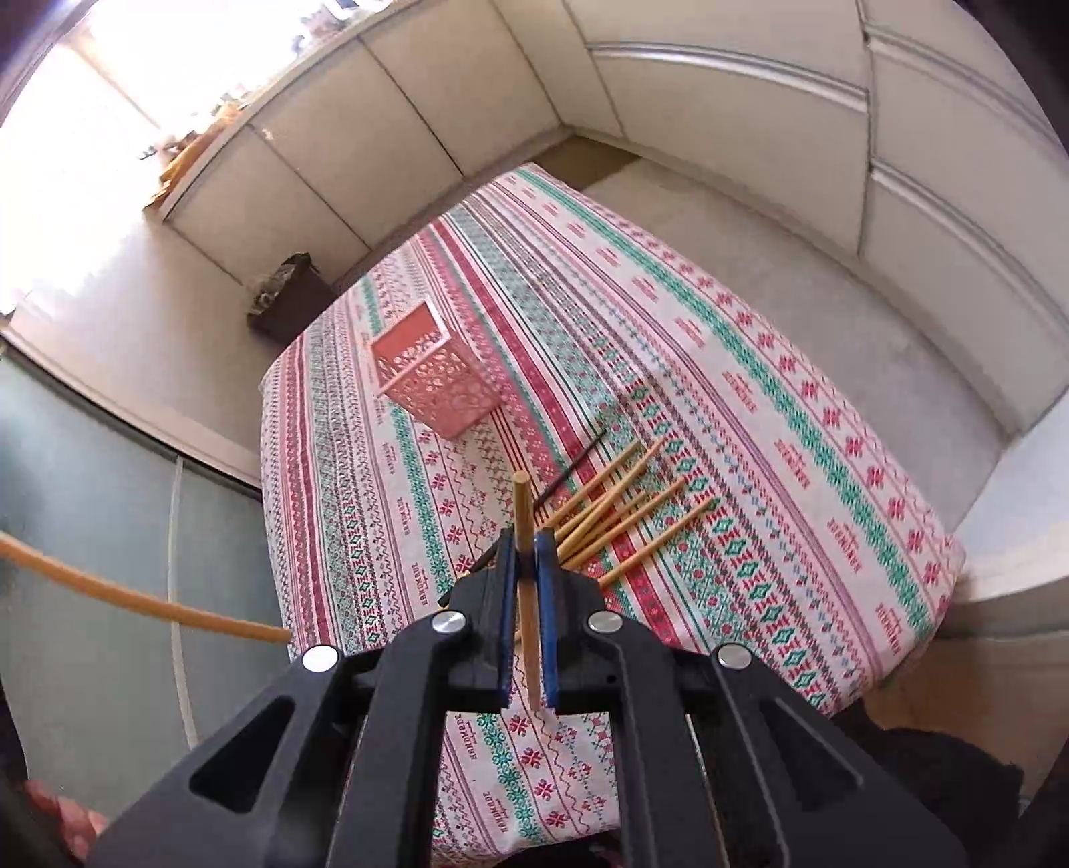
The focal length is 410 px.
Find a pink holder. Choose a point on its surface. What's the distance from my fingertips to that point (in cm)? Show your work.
Where the fingertips would meet: at (530, 555), depth ≈ 12.9 cm
Pink holder: at (425, 366), depth ≈ 31.7 cm
Forward = object depth − fingertip depth = 31.7 − 12.9 = 18.8 cm
Right of the fingertips ≈ -8.2 cm
Down from the fingertips ≈ -9.7 cm
Total distance = √(forward² + right² + down²) = √(18.8² + (-8.2)² + (-9.7)²) = 22.7 cm
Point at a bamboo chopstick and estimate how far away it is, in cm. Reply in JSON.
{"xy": [647, 549], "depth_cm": 27.0}
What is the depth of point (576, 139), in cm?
117.2
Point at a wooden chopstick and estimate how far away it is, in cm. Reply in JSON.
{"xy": [629, 523], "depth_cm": 28.5}
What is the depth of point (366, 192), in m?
1.065
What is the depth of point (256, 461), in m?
0.606
